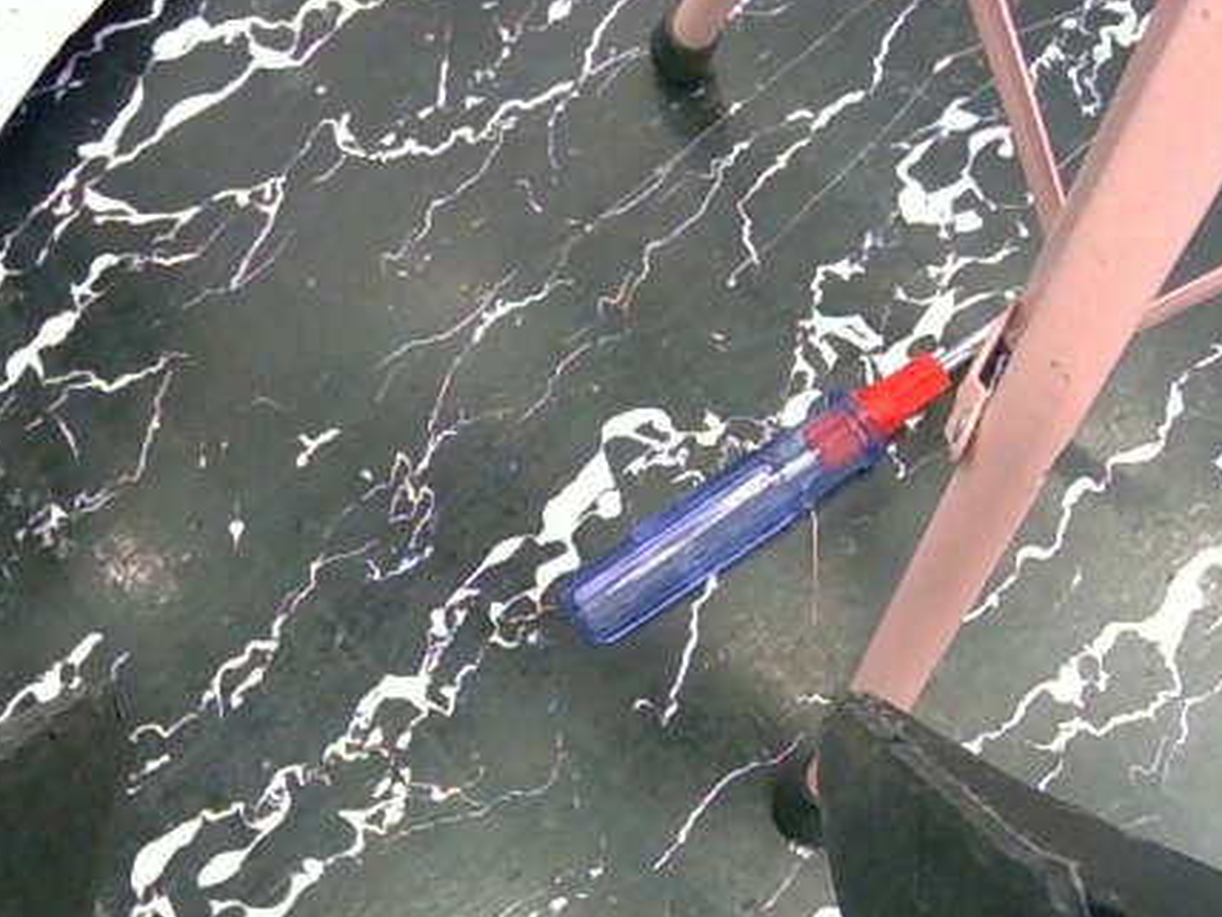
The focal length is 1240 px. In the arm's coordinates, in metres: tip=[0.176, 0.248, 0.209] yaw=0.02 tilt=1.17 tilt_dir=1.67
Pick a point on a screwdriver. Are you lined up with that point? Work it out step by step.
Screwdriver: pixel (780, 478)
Spot straight below the gripper: (631, 840)
Error right in the picture ≈ 0.046 m
Error up in the picture ≈ 0.091 m
Picture right, in the arm's axes = (cos(yaw), sin(yaw)) = (cos(0.02), sin(0.02)) = (1.000, 0.020)
Picture up, in the arm's axes = (-sin(yaw), cos(yaw)) = (-0.020, 1.000)
Move = error right × picture right + error up × picture up = 0.046 × (1.000, 0.020) + 0.091 × (-0.020, 1.000) = (0.044, 0.092) m
Target = tip + move = (0.176, 0.248) + (0.044, 0.092) = (0.220, 0.340) m
Length of the move = √(0.044² + 0.092²) = 0.102 m
Lined up (within 0.02 m)? 0.102 ≥ 0.02, so no
